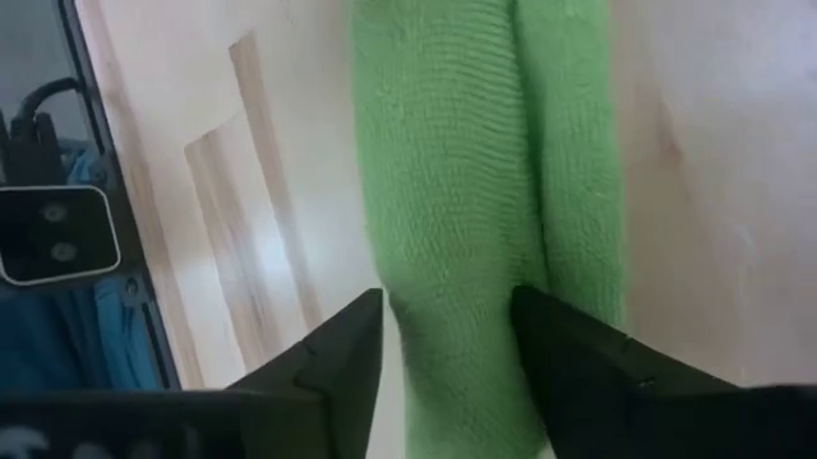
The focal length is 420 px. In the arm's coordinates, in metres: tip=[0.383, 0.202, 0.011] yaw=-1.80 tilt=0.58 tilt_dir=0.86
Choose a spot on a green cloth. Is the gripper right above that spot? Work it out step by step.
Green cloth: at (489, 154)
Going straight down, the gripper lands at: (450, 301)
Error right in the picture ≈ 0.011 m
Error up in the picture ≈ 0.037 m
Picture right, in the arm's axes = (cos(yaw), sin(yaw)) = (cos(-1.80), sin(-1.80)) = (-0.227, -0.974)
Picture up, in the arm's axes = (-sin(yaw), cos(yaw)) = (0.974, -0.227)
Move = error right * picture right + error up * picture up = 0.011 * (-0.227, -0.974) + 0.037 * (0.974, -0.227) = (0.034, -0.019) m
New position = tip + move = (0.383, 0.202) + (0.034, -0.019) = (0.417, 0.183) m
Length of the move = sqrt(0.034^2 + (-0.019)^2) = 0.039 m
Lined up (within 0.02 m)? 0.039 >= 0.02, so no
